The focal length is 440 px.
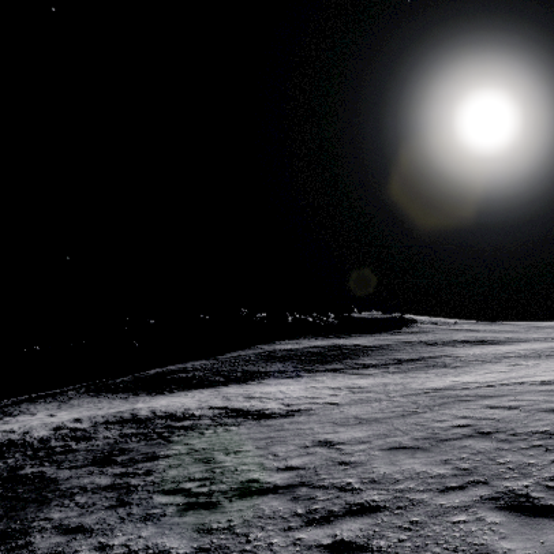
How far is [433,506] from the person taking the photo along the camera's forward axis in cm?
531

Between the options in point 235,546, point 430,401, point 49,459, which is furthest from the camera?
point 49,459

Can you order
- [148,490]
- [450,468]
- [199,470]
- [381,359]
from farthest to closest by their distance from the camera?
1. [381,359]
2. [199,470]
3. [148,490]
4. [450,468]

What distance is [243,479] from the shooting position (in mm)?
8871

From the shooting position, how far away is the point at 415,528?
15.9 feet

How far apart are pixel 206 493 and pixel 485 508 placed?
5576 mm

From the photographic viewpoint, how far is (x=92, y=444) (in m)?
18.6

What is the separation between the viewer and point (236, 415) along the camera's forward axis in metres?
20.3

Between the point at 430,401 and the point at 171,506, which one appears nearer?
the point at 171,506

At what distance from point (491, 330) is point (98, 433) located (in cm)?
6076

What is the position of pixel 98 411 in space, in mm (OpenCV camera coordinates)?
(-11310, 8991, 28962)

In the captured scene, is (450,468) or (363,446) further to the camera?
(363,446)

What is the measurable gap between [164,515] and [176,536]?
4.54 ft

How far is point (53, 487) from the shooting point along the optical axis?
12308 millimetres

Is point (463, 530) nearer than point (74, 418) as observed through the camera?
Yes

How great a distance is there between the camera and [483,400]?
41.1 feet

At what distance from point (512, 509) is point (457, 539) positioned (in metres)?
0.95

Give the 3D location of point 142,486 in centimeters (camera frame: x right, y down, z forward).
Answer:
(-313, 504, 1026)

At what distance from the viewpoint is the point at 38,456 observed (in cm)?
1814

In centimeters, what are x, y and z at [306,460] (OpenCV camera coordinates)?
(67, 413, 922)

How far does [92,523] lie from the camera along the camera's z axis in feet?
27.4

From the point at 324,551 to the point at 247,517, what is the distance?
2.11 metres

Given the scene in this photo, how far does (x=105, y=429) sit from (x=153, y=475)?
1229 centimetres
